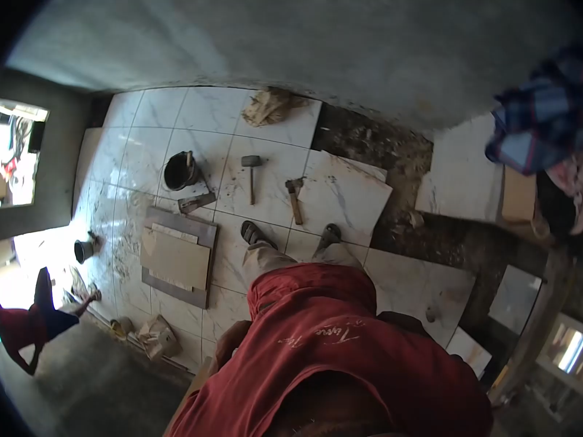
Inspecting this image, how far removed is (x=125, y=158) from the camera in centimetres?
158.8

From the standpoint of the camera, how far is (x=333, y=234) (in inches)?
53.27

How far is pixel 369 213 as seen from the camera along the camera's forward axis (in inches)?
53.19

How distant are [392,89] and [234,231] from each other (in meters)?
1.265

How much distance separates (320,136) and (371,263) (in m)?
0.893

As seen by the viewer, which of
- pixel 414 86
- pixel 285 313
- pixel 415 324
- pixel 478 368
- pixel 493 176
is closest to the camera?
pixel 285 313

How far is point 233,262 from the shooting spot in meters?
1.470

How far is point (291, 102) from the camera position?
52.39 inches

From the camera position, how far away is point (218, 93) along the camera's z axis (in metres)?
1.428

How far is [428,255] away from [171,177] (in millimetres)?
1877

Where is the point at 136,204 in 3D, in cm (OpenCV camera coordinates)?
(-130.3, -13.5, 155.0)

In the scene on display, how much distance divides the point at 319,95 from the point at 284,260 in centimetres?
105.4

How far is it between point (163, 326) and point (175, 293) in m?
0.361

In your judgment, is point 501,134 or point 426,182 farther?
point 426,182

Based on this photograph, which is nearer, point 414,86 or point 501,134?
point 501,134

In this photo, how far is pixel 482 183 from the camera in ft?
2.219

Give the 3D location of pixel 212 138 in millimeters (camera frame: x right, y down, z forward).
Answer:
(-559, -557, 1433)

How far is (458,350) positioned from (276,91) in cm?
247.9

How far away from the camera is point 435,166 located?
1150mm

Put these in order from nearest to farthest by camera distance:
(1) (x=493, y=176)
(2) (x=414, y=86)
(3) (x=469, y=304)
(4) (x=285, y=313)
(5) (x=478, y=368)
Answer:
(4) (x=285, y=313) < (1) (x=493, y=176) < (2) (x=414, y=86) < (5) (x=478, y=368) < (3) (x=469, y=304)

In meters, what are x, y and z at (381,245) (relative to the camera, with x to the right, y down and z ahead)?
(0.586, 0.173, 1.375)

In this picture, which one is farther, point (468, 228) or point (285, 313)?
point (468, 228)

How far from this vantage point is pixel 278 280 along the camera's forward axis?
0.572 meters
